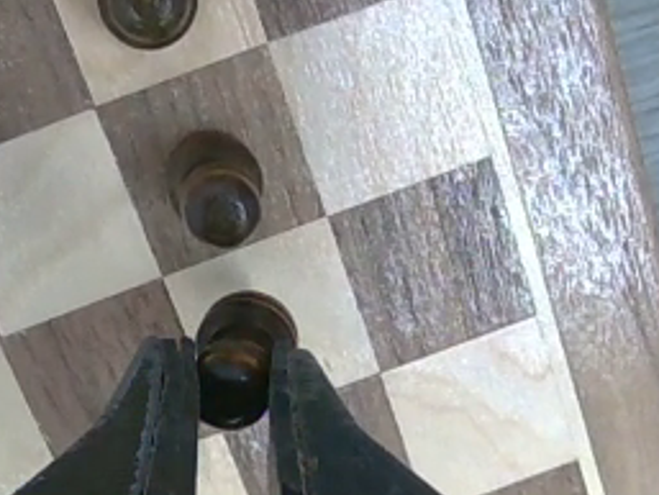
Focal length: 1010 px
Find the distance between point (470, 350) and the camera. 182mm.
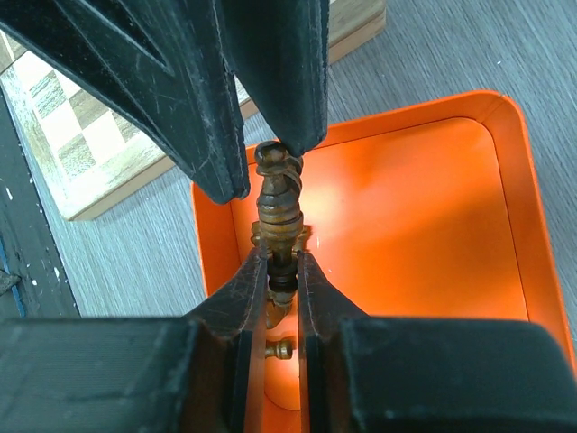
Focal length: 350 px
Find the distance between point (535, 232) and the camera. 175mm.
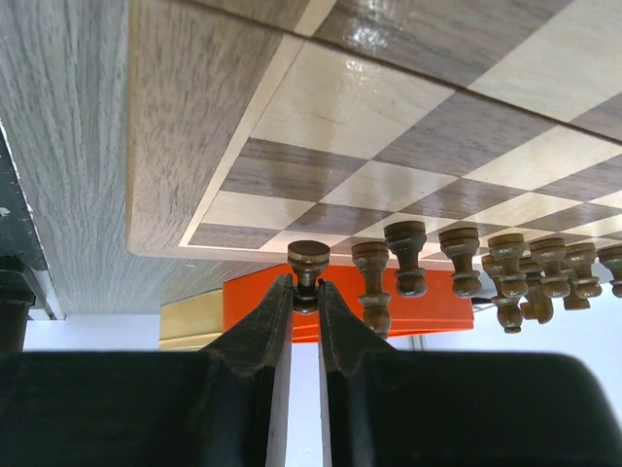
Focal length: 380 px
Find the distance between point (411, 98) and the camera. 71mm.
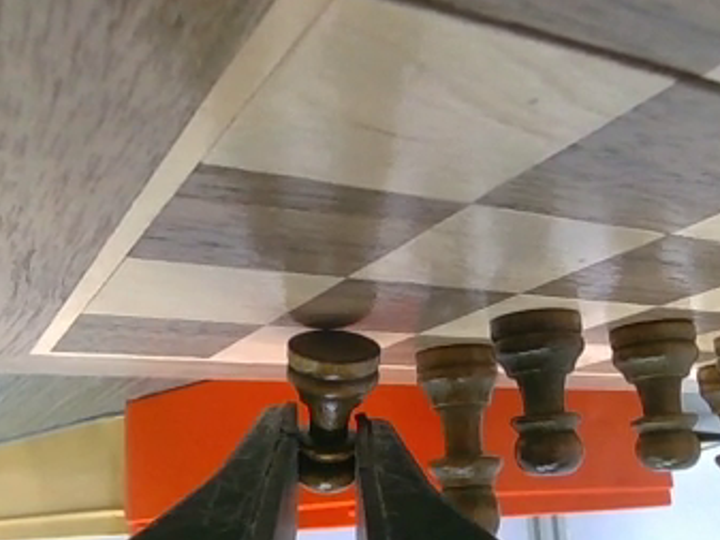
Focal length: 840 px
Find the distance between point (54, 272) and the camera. 106mm.
